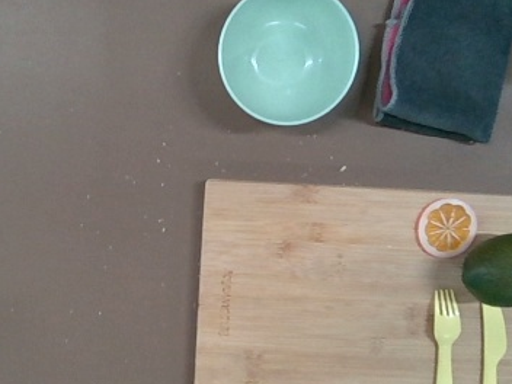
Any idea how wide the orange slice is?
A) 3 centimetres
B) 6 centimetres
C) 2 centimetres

B

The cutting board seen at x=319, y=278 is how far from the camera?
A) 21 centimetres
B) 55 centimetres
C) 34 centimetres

B

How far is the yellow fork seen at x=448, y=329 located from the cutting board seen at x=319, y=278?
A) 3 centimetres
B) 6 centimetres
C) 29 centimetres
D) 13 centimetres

D

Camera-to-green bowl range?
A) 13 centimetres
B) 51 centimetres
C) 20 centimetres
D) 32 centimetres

B

